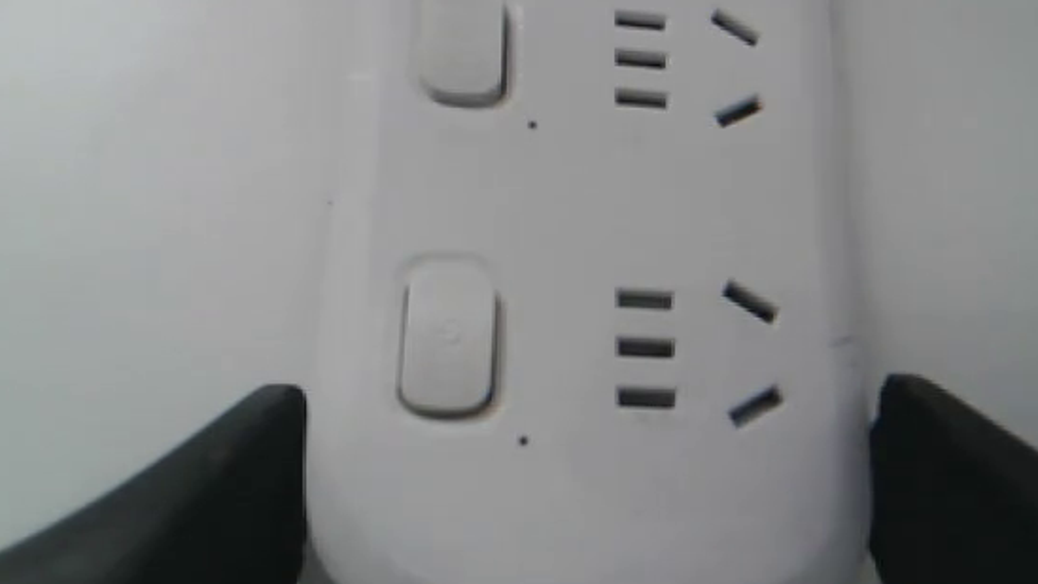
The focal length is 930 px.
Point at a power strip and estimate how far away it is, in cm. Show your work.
Pixel: (587, 397)
Endpoints: (335, 226), (844, 226)
Span in the image = 844 − 335 = 509 px
True span ≈ 6.9 cm
Depth = focal length × true span ÷ span in the image = 930 × 6.9 ÷ 509 = 12.6 cm
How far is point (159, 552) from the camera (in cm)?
8.1
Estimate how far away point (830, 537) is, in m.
0.115
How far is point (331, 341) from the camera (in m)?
0.115
